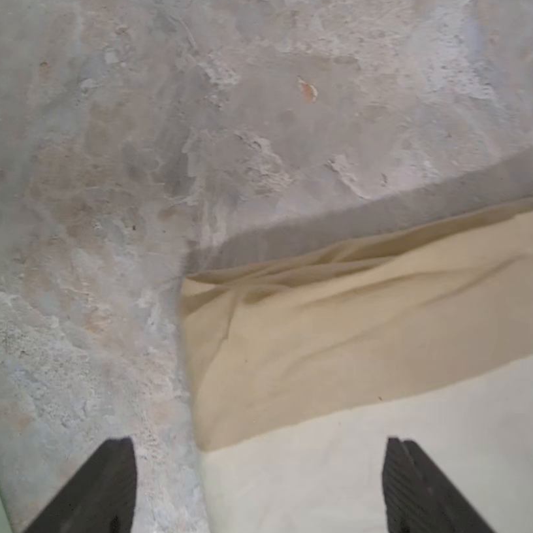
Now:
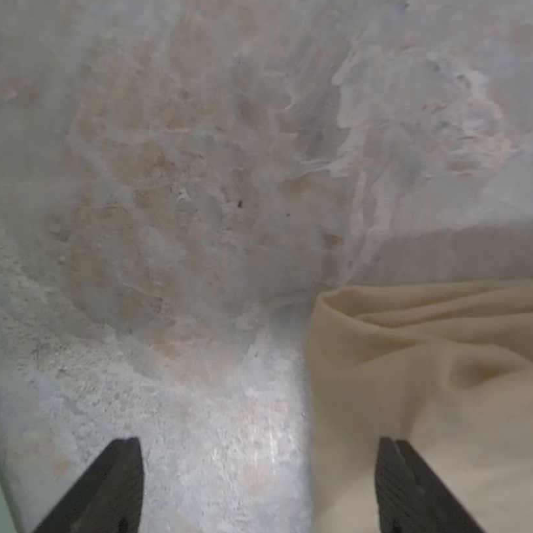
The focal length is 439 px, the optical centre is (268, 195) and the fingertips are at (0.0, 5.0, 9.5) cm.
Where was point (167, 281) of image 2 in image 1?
[91, 281]
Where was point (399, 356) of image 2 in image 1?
[222, 297]
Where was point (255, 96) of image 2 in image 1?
[137, 163]
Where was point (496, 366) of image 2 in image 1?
[270, 291]
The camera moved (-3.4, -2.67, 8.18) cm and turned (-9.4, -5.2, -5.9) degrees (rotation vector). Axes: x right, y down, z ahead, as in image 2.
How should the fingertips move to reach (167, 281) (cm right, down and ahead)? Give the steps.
In image 1: (91, 281)
Lens distortion: small
With the camera's turn undone = (91, 281) rotated by (9.4, 5.2, 5.9) degrees = (134, 191)
Parallax in y = 191 - 281 = -90 px
Pixels from centre = 191 - 195 = -4 px
Depth = (focal length * move down - pixels from centre * move ahead) / parallax = (439 * (-2.67) - (-4) * 8.18) / (-90) = (-1172.13 - (-32.72)) / (-90) = -1139.41 / (-90) = 12.7 cm
Right of the camera ≈ -2.9 cm
Down from the camera ≈ 2.3 cm
From the fingertips = (right, down, depth) - fingertips = (-2.9, 2.3, 12.7) - (0.0, 5.0, 9.5) = (-2.9, -2.7, 3.2) cm
Would the fingertips close on that exact spot? no
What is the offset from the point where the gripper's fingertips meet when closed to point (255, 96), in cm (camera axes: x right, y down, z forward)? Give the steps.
In image 1: (137, 163)
Lens distortion: small
With the camera's turn undone = (137, 163) rotated by (9.4, 5.2, 5.9) degrees = (184, 79)
Parallax in x = 184 - 255 = -71 px
Pixels from centre = 184 - 268 = -84 px
Depth = (focal length * move right - pixels from centre * move ahead) / parallax = (439 * (-3.4) - (-84) * 8.18) / (-71) = (-1492.6 - (-687.12)) / (-71) = -805.48 / (-71) = 11.3 cm
Right of the camera ≈ -0.3 cm
Down from the camera ≈ -2.4 cm
From the fingertips = (right, down, depth) - fingertips = (-0.3, -2.4, 11.3) - (0.0, 5.0, 9.5) = (-0.3, -7.4, 1.8) cm
Would the fingertips close on that exact spot? no
